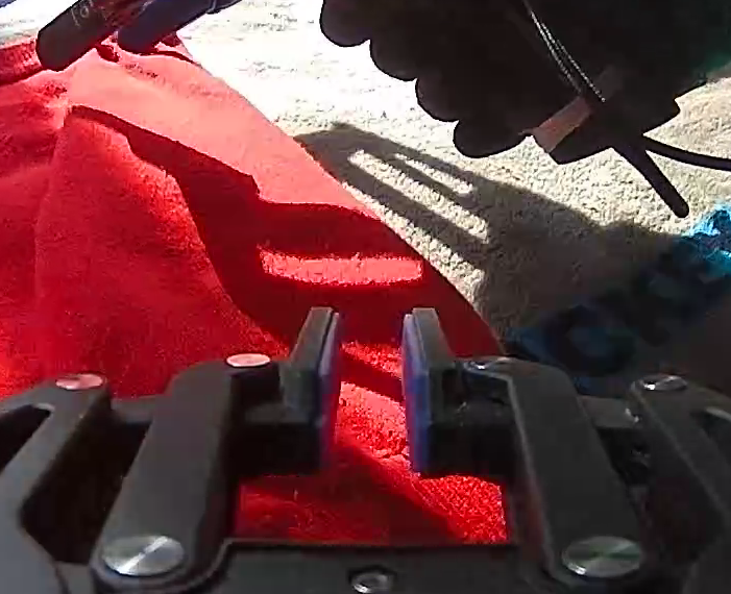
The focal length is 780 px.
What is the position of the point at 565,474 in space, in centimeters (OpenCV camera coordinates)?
(2.0, 1.9, 7.6)

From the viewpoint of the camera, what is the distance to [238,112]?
10.65 inches

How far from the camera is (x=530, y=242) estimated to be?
275 mm

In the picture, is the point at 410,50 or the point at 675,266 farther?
the point at 675,266

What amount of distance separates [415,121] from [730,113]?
16.3 cm

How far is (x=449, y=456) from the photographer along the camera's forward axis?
0.333ft

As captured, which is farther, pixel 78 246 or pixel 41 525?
pixel 78 246

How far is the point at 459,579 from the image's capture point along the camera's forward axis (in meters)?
0.06

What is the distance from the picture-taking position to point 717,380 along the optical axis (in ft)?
0.76

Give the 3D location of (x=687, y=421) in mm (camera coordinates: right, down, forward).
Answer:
(38, 16, 87)

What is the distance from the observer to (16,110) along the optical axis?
30.1 cm

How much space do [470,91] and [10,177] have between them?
0.563ft

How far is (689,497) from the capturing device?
7.5 centimetres

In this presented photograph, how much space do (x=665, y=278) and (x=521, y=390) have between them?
189 millimetres

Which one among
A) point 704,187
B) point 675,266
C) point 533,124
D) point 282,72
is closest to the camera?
point 533,124

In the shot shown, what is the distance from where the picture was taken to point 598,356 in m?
0.24

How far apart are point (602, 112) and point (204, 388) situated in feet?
0.46

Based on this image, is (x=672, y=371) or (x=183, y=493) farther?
(x=672, y=371)

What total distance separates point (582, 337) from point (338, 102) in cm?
15.8

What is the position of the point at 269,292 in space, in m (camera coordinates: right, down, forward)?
(-0.026, -0.001, 0.212)

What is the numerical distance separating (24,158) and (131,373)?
0.13 meters

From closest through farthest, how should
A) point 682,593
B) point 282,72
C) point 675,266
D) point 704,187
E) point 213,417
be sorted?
point 682,593, point 213,417, point 675,266, point 704,187, point 282,72

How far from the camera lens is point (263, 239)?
225mm
